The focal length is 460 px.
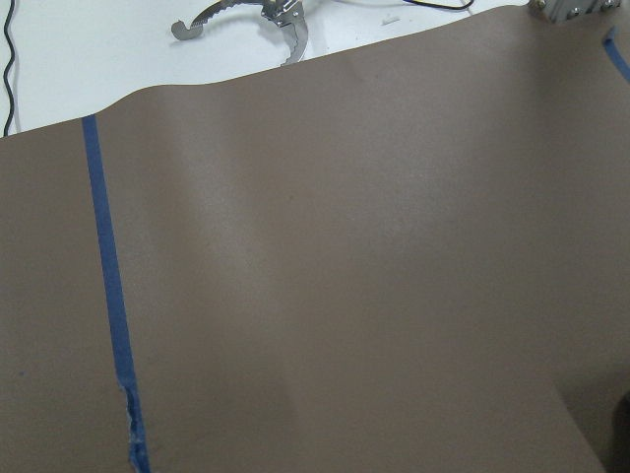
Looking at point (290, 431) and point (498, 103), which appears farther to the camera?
point (498, 103)

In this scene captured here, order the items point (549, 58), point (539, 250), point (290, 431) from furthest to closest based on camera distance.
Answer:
point (549, 58) > point (539, 250) > point (290, 431)

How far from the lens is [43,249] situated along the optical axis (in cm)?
29.1

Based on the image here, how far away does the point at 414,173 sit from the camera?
0.313 metres

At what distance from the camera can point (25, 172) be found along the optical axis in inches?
12.49

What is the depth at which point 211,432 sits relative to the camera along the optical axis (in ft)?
0.794

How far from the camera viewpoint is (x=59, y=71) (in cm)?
50.2

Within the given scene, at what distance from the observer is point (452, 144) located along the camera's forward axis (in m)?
0.324

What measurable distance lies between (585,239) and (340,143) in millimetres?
172

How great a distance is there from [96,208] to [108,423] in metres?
0.137

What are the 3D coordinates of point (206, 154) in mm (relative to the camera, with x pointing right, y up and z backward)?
(-77, 60, -322)

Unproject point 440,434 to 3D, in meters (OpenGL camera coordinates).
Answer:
(0.066, -0.102, -0.240)

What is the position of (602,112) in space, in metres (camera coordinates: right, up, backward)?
(0.211, 0.093, -0.335)

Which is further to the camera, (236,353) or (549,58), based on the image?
(549,58)

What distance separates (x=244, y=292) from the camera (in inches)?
10.89

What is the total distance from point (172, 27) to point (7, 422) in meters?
0.427

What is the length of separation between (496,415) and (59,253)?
0.276 meters

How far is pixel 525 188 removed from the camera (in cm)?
30.7

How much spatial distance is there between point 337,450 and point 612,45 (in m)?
0.371

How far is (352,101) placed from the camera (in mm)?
342

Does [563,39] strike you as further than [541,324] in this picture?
Yes

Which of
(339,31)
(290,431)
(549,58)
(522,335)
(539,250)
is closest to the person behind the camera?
(290,431)

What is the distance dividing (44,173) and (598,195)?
0.376m
